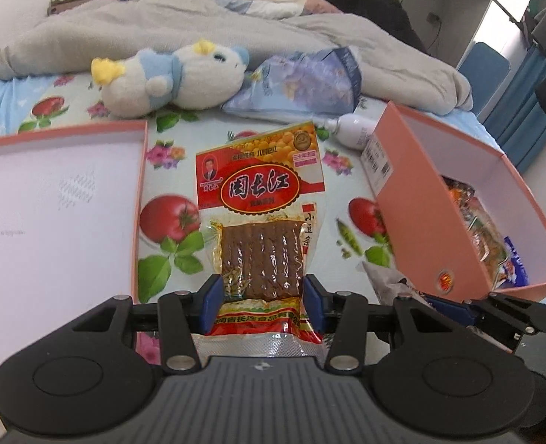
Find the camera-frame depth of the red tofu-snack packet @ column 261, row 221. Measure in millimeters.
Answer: 176
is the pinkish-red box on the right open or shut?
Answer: Open at the top
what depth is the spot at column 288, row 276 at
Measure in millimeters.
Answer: 159
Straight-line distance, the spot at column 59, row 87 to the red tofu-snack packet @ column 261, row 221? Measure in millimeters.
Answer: 544
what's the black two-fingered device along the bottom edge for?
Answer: It's a gripper, used to grasp and move objects.
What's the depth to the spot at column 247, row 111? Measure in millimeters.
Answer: 411
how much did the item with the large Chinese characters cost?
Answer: Can't tell, no price visible
